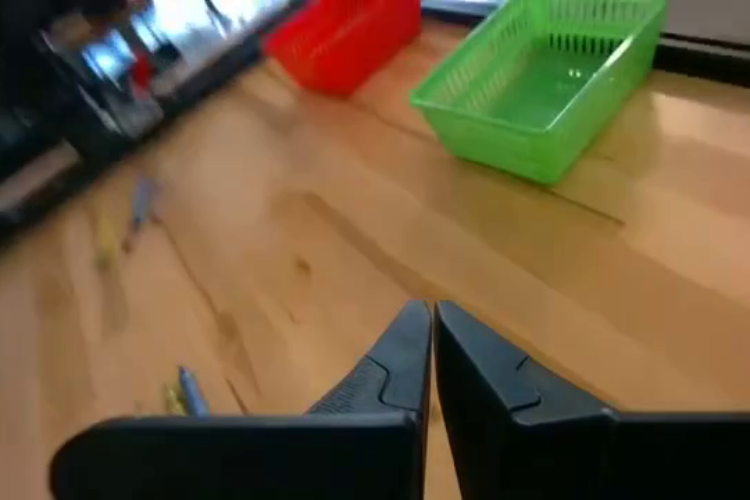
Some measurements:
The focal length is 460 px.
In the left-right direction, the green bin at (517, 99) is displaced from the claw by eight centimetres right.
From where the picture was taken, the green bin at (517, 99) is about thirty-five centimetres away.
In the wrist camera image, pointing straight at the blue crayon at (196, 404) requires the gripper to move down.
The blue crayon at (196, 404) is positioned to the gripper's left.
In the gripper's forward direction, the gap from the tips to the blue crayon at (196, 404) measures thirteen centimetres.
